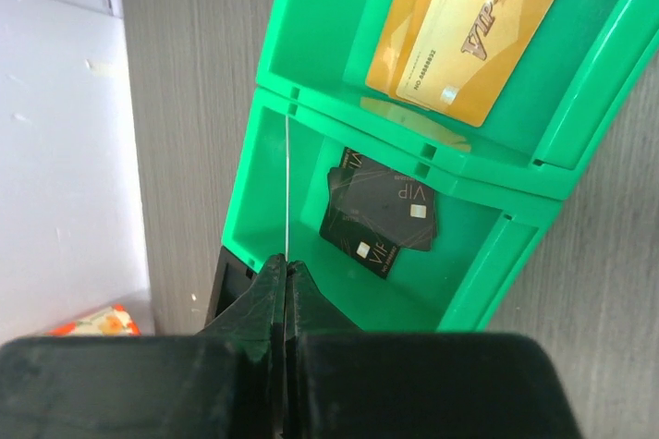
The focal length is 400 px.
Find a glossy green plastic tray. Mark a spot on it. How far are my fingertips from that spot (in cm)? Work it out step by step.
Where the fingertips would meet: pixel (287, 270), depth ≈ 14.9 cm
Glossy green plastic tray: pixel (440, 293), depth ≈ 26.9 cm
Ahead = object depth - fingertip depth = 26.9 - 14.9 = 12.0 cm
Right of the fingertips ≈ 10.1 cm
Down from the fingertips ≈ 3.0 cm
Distance = sqrt(ahead^2 + right^2 + down^2) = sqrt(12.0^2 + 10.1^2 + 3.0^2) = 16.0 cm
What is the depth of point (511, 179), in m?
0.184
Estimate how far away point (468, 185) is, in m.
0.183
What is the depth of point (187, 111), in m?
0.433
